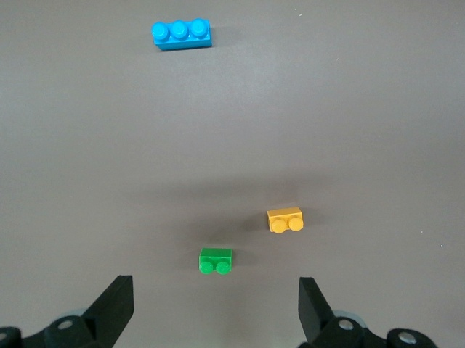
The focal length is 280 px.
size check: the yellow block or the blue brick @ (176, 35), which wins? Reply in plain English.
By real-world size, the winner out of the yellow block and the blue brick @ (176, 35) is the blue brick.
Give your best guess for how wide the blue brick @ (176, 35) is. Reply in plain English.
Width-wise, the blue brick @ (176, 35) comes in at 4.8 centimeters.
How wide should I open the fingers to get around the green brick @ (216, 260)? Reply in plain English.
To grasp the green brick @ (216, 260), the gripper must open about 4.1 centimeters.
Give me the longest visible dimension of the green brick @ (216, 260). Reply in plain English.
The longest visible dimension of the green brick @ (216, 260) is 6.3 centimeters.
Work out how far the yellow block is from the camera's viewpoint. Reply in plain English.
Seen from the camera, the yellow block lies at a depth of 52.3 centimeters.
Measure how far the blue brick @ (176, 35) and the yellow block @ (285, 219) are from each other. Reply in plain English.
In the real scene, the blue brick @ (176, 35) and the yellow block @ (285, 219) are separated by 36.7 centimeters, point to point.
